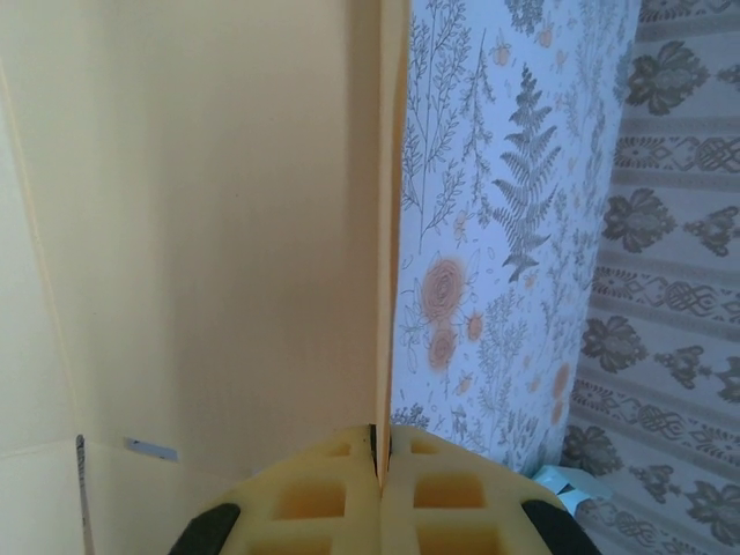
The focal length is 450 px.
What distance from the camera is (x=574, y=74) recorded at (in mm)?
356

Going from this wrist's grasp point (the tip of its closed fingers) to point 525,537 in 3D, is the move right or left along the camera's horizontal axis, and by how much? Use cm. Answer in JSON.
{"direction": "right", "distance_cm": 1.7}

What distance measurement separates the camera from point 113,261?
15.2 cm

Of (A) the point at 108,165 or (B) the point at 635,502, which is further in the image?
(B) the point at 635,502

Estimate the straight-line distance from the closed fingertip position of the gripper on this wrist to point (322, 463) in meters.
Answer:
0.022

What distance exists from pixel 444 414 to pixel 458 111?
0.678 feet

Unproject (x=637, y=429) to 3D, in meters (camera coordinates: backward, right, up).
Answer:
(-0.507, 0.300, -0.173)

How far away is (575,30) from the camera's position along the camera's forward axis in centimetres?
34.2

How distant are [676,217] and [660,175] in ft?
0.153

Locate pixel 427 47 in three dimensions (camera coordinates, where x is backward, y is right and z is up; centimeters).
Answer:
(-23.6, 2.8, 12.0)

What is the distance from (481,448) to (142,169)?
343mm

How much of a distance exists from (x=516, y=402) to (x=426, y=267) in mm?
210

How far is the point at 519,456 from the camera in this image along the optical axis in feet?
1.473

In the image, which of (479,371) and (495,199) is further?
(479,371)

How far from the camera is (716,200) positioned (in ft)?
1.405

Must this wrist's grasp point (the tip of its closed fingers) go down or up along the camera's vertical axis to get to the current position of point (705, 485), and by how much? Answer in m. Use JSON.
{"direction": "down", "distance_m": 0.181}

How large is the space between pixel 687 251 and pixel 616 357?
5.48 inches

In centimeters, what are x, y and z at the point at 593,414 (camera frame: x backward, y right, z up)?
(-54.1, 26.6, -16.6)

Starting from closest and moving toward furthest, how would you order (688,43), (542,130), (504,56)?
(504,56)
(542,130)
(688,43)

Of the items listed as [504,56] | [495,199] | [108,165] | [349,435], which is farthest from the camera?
[495,199]

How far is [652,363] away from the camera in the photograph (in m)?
0.487

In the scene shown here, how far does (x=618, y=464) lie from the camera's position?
0.528 m

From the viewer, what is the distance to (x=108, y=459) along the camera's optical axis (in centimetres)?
16.6

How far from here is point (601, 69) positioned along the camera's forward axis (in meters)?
0.390

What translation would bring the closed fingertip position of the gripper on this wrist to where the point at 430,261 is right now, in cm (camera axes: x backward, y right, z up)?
(-18.4, 3.4, 4.5)

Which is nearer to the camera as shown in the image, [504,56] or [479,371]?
[504,56]

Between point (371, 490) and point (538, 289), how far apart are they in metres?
0.360
